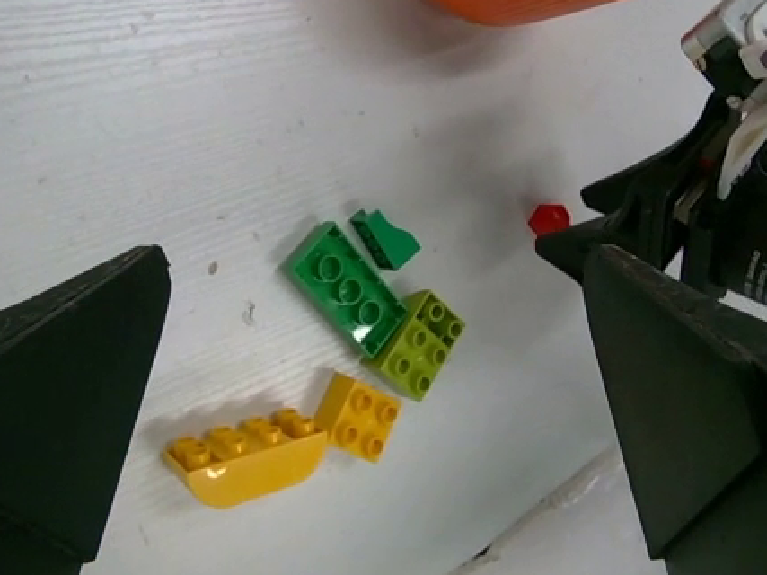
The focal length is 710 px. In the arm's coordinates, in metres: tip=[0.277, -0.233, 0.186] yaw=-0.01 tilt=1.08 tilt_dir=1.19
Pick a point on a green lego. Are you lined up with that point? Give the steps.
Green lego: pixel (340, 288)
Spot straight below the gripper: (150, 249)
Error right in the image ≈ 0.085 m
Error up in the image ≈ -0.019 m
Image right, in the arm's axes = (cos(yaw), sin(yaw)) = (cos(-0.01), sin(-0.01)) = (1.000, -0.010)
Image up, in the arm's axes = (-sin(yaw), cos(yaw)) = (0.010, 1.000)
Move = error right × image right + error up × image up = 0.085 × (1.000, -0.010) + (-0.019) × (0.010, 1.000) = (0.085, -0.020) m
Goal = tip + move = (0.277, -0.233) + (0.085, -0.020) = (0.362, -0.253) m
Distance to move = √(0.085² + (-0.020)²) = 0.087 m
Lined up (within 0.02 m)? 0.087 ≥ 0.02, so no
